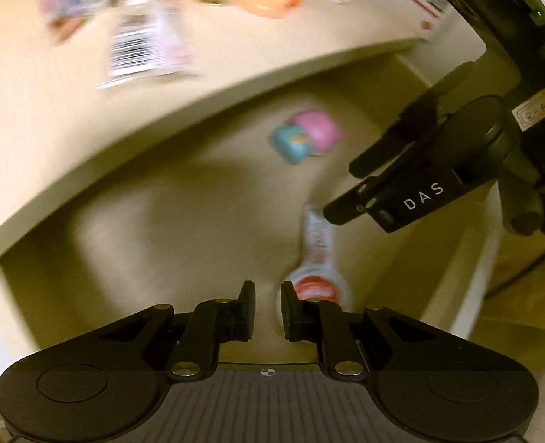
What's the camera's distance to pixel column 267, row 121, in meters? ~0.276 m
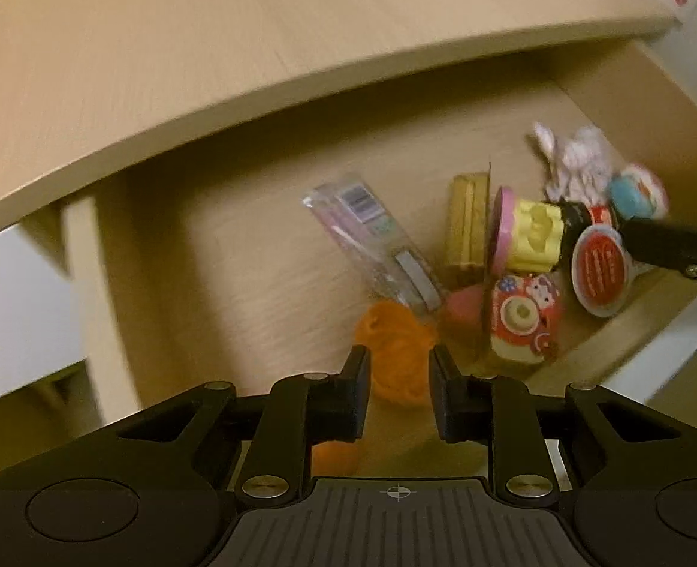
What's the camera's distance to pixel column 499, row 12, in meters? ~0.211 m
